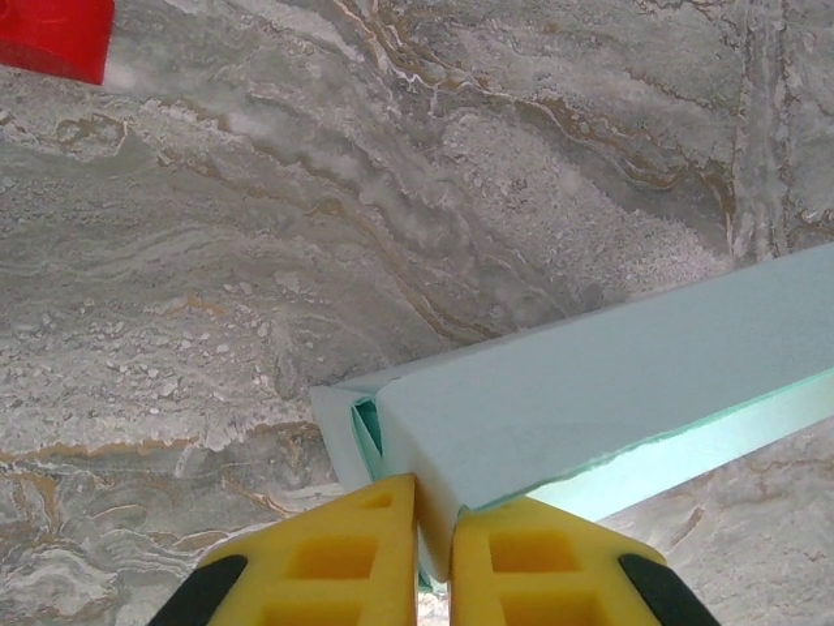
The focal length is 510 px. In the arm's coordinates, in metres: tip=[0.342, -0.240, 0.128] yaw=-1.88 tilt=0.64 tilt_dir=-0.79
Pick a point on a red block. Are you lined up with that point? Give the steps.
Red block: at (59, 38)
Going straight down, the gripper lands at: (346, 442)
Gap right in the picture ≈ -0.096 m
Gap up in the picture ≈ 0.132 m
Picture right, in the arm's axes = (cos(yaw), sin(yaw)) = (cos(-1.88), sin(-1.88)) = (-0.304, -0.953)
Picture up, in the arm's axes = (-sin(yaw), cos(yaw)) = (0.953, -0.304)
Move = gap right · picture right + gap up · picture up = -0.096 · (-0.304, -0.953) + 0.132 · (0.953, -0.304) = (0.155, 0.051) m
Target = tip + move = (0.342, -0.240) + (0.155, 0.051) = (0.497, -0.189) m
Distance to move = √(0.155² + 0.051²) = 0.163 m
Lined up (within 0.02 m)? 0.163 ≥ 0.02, so no
